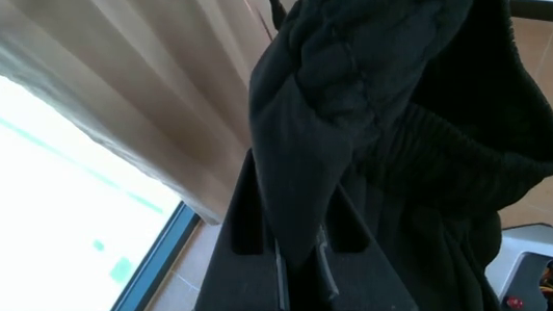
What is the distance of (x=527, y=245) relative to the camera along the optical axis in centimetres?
87.9

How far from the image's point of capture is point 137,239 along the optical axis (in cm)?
134.2

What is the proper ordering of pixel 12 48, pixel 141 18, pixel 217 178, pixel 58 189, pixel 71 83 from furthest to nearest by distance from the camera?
pixel 217 178, pixel 58 189, pixel 141 18, pixel 71 83, pixel 12 48

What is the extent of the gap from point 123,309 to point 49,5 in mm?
1178

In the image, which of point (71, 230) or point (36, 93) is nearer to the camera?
point (36, 93)

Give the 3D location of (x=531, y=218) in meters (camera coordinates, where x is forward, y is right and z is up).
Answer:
(1.146, 0.837, -0.209)

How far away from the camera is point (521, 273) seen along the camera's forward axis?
862 millimetres

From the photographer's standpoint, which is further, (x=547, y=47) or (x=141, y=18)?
(x=547, y=47)

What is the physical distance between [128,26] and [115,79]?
0.118 m

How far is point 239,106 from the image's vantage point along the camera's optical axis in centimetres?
117.9

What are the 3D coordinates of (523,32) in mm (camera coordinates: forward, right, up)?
(1478, 1025, 510)

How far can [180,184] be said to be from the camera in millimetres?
986

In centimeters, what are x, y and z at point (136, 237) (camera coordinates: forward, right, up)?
(133.1, -56.2, -33.0)

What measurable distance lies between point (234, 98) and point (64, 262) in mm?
786

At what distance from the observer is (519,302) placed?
2.737 ft

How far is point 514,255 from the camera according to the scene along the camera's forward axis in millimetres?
880

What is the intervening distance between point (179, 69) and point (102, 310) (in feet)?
3.356

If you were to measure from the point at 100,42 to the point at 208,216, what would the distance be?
0.779 m

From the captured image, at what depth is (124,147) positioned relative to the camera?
2.583ft

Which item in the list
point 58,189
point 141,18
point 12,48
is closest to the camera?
point 12,48

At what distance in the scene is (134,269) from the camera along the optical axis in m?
1.379

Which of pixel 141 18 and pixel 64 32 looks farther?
pixel 141 18

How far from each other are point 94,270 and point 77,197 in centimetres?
33.1
